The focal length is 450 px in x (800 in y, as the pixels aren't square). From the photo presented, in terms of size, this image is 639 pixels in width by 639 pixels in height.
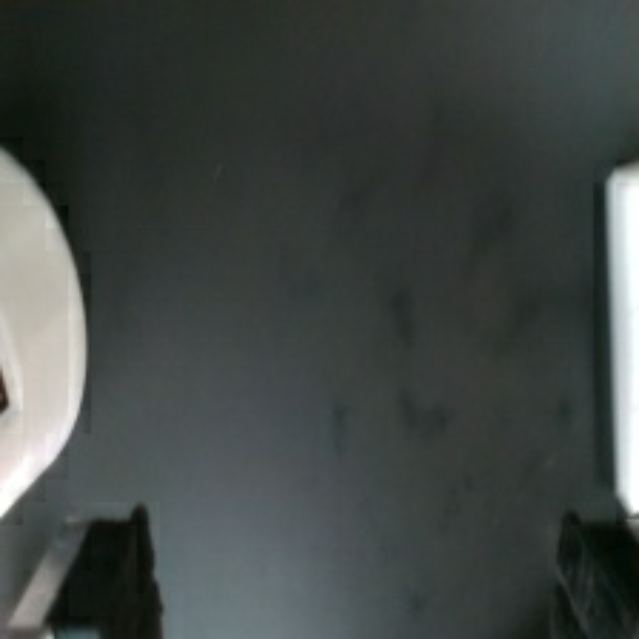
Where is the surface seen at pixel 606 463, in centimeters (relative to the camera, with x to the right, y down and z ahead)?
(12.8, 3.8, 20.6)

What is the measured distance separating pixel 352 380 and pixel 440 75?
7.9 centimetres

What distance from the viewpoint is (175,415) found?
7.86 inches

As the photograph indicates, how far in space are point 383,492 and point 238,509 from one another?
0.07 meters

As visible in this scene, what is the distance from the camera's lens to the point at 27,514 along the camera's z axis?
208mm

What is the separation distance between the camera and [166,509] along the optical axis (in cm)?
20.8

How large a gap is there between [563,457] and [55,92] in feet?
0.76

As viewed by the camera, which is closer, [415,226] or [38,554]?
[415,226]

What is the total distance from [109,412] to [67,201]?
53mm

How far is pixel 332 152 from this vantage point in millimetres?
180

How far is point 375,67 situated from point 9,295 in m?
0.14

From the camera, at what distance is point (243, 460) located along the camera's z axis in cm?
20.4

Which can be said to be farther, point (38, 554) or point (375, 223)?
point (38, 554)

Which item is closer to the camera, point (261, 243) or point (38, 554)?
point (261, 243)

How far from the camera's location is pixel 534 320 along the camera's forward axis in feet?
0.64

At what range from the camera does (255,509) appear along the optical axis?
20.8cm

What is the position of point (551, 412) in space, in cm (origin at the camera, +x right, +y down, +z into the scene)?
(10.1, 2.4, 20.1)

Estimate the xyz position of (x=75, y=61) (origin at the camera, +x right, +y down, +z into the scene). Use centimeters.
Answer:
(-9.5, -5.5, 17.3)

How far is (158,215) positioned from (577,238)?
173mm

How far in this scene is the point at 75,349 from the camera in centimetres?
18.8

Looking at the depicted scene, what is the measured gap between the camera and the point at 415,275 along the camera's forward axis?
0.621 ft
